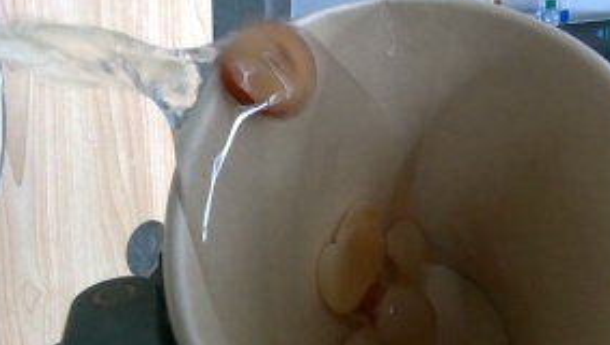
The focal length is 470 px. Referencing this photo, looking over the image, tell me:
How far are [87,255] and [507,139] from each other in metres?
0.342

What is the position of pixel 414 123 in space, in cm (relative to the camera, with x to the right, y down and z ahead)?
(2.6, -1.1, 10.8)

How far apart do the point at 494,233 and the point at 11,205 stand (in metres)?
0.309

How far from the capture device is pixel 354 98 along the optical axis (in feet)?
0.322

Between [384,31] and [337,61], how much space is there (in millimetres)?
11

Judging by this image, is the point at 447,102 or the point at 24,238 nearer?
the point at 447,102

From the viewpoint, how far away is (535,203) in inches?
3.68

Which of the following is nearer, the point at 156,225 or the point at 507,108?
the point at 507,108

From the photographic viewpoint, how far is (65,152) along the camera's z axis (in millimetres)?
350

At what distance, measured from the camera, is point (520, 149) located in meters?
0.092

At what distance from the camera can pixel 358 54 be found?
93 millimetres

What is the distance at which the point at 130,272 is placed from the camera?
0.396m

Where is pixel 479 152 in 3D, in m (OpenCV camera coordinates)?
(0.041, -0.005, 0.105)

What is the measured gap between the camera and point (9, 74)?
0.317 meters

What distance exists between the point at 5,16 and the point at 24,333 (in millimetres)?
202

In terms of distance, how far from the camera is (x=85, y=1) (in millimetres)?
362

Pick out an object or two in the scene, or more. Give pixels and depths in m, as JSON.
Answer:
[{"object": "cup", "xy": [509, 214], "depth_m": 0.105}]

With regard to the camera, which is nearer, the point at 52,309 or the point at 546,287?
the point at 546,287
